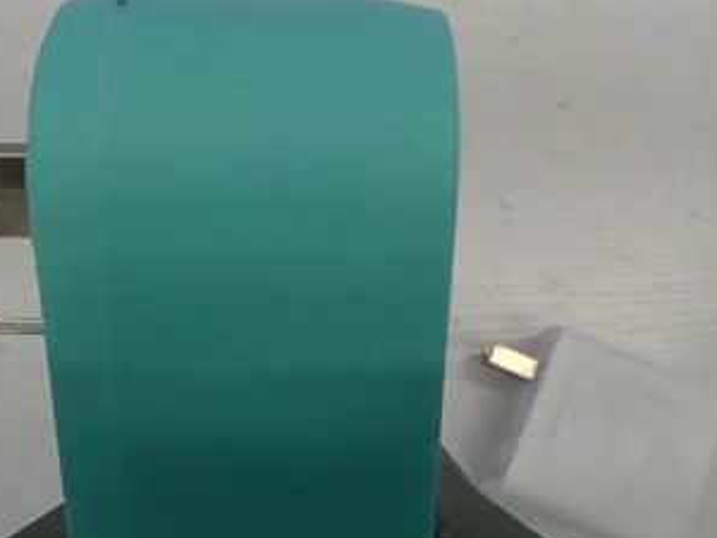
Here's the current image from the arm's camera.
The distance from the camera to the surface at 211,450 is 3.0 inches.
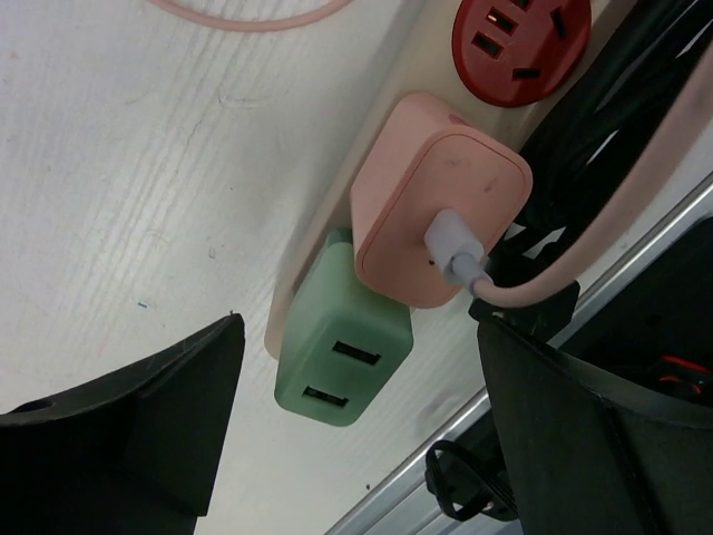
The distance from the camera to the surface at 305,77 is 5.8 inches.
